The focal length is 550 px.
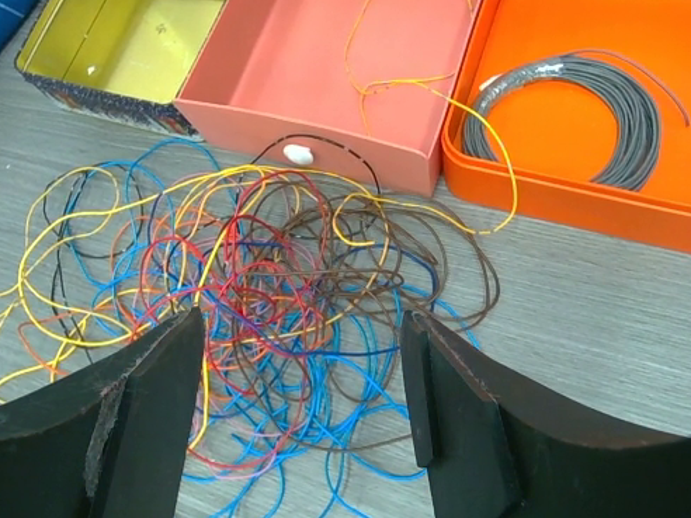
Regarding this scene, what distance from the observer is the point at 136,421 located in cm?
9.3

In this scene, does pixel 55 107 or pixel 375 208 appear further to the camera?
pixel 55 107

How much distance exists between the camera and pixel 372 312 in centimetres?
35.9

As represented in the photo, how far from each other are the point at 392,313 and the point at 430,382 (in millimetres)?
239

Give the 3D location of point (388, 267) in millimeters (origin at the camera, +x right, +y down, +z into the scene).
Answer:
(28, 6, 375)

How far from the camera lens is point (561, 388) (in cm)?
33.3

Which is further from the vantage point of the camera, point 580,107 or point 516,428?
point 580,107

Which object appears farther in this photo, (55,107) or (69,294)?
(55,107)

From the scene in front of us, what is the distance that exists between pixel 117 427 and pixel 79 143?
0.445 meters

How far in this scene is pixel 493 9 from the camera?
1.297 feet

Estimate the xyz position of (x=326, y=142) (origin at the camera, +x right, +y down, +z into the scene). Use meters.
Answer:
(-0.013, -0.075, 0.355)

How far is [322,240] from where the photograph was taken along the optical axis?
38.7cm

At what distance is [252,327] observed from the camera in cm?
36.6

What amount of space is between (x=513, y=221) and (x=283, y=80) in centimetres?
21.1

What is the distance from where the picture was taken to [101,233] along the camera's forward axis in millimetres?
430

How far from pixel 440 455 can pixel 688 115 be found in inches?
13.65

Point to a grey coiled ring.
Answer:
[577,100]

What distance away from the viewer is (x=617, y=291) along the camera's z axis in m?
0.343
